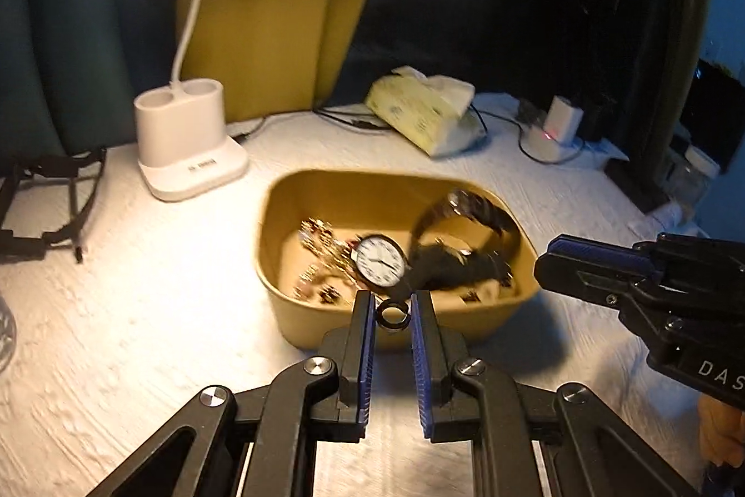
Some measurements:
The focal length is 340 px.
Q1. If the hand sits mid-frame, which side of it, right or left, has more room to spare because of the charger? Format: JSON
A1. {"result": "left"}

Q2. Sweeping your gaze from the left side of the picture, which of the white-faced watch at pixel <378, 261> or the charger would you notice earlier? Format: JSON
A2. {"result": "the white-faced watch"}

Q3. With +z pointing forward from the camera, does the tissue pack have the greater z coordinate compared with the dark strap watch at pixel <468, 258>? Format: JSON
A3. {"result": "yes"}

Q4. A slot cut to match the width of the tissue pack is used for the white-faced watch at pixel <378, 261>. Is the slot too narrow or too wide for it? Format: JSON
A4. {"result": "too wide"}

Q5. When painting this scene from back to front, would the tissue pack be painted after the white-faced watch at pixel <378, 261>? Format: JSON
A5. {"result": "no"}

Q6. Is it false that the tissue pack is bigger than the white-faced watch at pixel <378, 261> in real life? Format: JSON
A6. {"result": "no"}

